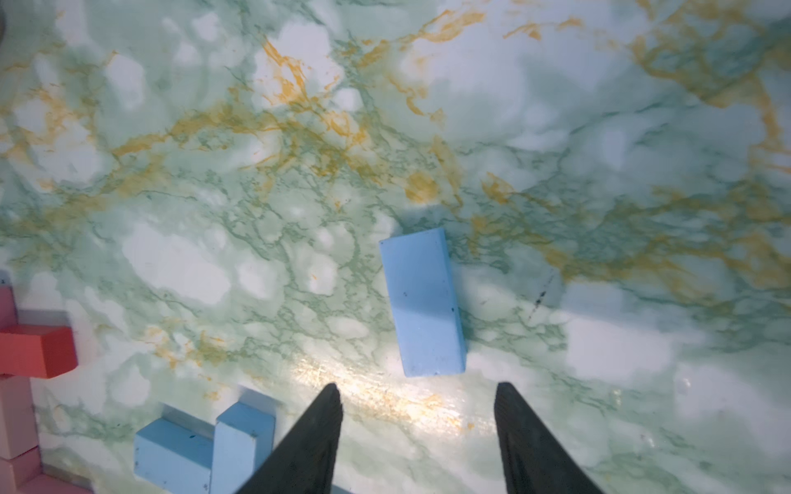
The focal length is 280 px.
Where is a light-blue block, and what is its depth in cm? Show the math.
Location: (415, 261)
Edge pixels: (392, 311), (456, 299)
Span in pixels = sqrt((456 - 392)^2 + (311 - 299)^2) = 65 px
Physical span: about 2.9 cm
Depth = focal length * physical span / span in pixels = 280 * 2.9 / 65 = 12.5 cm
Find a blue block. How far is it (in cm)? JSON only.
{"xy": [171, 451], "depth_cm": 16.9}
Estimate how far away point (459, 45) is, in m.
0.12
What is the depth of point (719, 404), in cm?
11.3
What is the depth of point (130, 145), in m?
0.17
